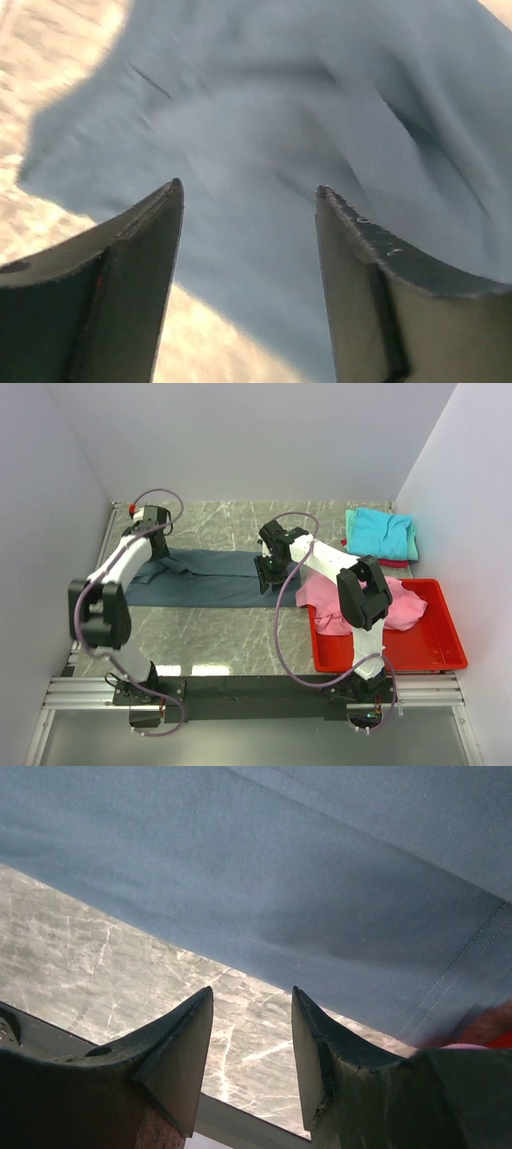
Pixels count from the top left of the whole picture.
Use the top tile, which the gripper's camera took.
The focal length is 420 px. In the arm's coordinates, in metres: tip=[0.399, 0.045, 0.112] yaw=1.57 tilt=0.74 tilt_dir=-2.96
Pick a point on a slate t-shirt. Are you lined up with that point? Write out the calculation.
Slate t-shirt: at (352, 77)
Going straight down, the gripper lands at: (284, 148)
Gap right in the picture ≈ 0.038 m
Gap up in the picture ≈ 0.042 m
Picture right, in the arm's axes = (cos(yaw), sin(yaw)) = (cos(1.57), sin(1.57)) = (0.001, 1.000)
Picture up, in the arm's axes = (-sin(yaw), cos(yaw)) = (-1.000, 0.001)
Move = gap right × picture right + gap up × picture up = 0.038 × (0.001, 1.000) + 0.042 × (-1.000, 0.001) = (-0.042, 0.038) m
Target = tip + move = (0.399, 0.045) + (-0.042, 0.038) = (0.357, 0.083) m
Length of the move = √((-0.042)² + 0.038²) = 0.057 m
Lined up (within 0.02 m)? 0.057 ≥ 0.02, so no
